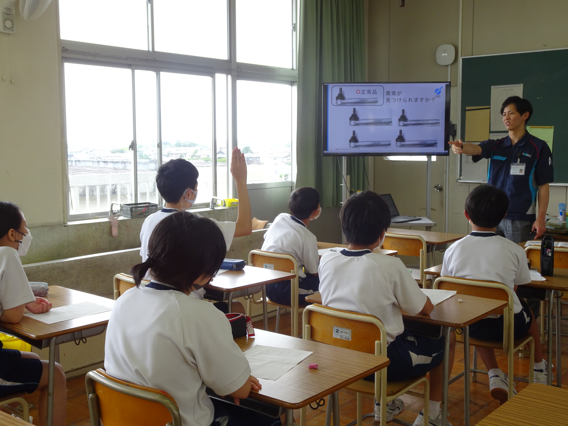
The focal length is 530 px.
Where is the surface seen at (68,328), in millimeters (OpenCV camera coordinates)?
(-842, 449, 2055)

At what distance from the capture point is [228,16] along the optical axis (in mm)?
5012

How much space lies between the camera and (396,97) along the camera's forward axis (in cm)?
500

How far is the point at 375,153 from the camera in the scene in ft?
16.5

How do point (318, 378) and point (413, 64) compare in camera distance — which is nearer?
point (318, 378)

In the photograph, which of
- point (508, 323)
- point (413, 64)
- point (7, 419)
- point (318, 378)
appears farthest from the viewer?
point (413, 64)

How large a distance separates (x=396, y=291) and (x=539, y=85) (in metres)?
4.00

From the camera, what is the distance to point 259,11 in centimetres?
531

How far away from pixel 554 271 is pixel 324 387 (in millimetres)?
2029

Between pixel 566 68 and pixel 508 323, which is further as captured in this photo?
pixel 566 68

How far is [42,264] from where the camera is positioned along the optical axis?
3.29 m

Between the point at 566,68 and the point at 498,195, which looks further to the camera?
the point at 566,68

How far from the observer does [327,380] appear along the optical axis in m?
1.48

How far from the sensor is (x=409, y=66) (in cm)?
613

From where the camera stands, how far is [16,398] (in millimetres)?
2066

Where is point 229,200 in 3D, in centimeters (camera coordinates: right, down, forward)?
(-52, -12, 502)

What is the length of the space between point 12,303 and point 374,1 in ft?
18.3

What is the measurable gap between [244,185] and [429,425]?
134 centimetres

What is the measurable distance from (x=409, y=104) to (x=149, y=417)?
4251 millimetres

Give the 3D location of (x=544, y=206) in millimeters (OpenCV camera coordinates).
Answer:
(1763, -45, 3568)

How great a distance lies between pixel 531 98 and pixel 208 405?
15.9 feet

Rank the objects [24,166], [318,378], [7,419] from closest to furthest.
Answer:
[7,419] → [318,378] → [24,166]

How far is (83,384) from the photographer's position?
3.21 metres
